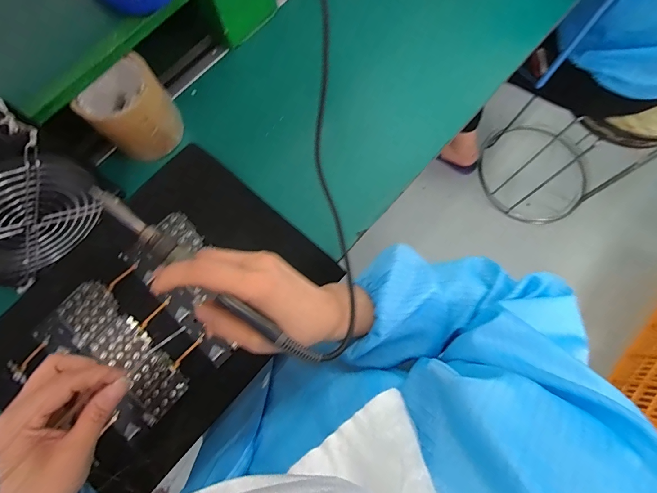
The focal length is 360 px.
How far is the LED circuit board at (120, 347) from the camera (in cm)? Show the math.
Endpoints: (61, 302), (162, 416)
Actual size ~ 16.0 cm
Size in pixels = sqrt((162 - 61)**2 + (416 - 302)**2) = 152 px
Distance = focal length * actual size / size in pixels = 360 * 16.0 / 152 = 37.9 cm
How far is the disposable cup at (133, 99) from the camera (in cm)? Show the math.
Endpoints: (100, 75), (166, 155)
Actual size ~ 11.9 cm
Size in pixels = sqrt((166 - 100)**2 + (155 - 75)**2) = 104 px
Distance = focal length * actual size / size in pixels = 360 * 11.9 / 104 = 41.2 cm
